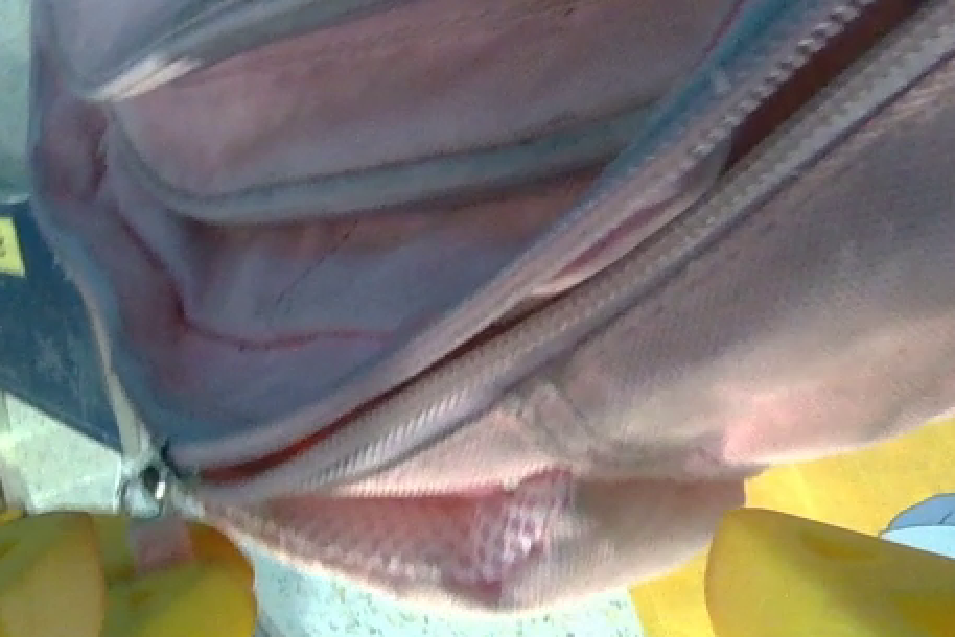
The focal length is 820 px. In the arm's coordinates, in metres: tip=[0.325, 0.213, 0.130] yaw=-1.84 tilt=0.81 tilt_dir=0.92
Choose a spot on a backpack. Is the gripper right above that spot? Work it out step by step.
Backpack: pixel (525, 289)
Going straight down, the gripper lands at: (532, 480)
Gap right in the picture ≈ 0.002 m
Gap up in the picture ≈ 0.027 m
Picture right, in the arm's axes = (cos(yaw), sin(yaw)) = (cos(-1.84), sin(-1.84)) = (-0.266, -0.964)
Picture up, in the arm's axes = (-sin(yaw), cos(yaw)) = (0.964, -0.266)
Move = gap right × picture right + gap up × picture up = 0.002 × (-0.266, -0.964) + 0.027 × (0.964, -0.266) = (0.025, -0.009) m
New position = tip + move = (0.325, 0.213) + (0.025, -0.009) = (0.350, 0.204) m
Length of the move = √(0.025² + (-0.009)²) = 0.027 m
Lined up (within 0.02 m)? 0.027 ≥ 0.02, so no
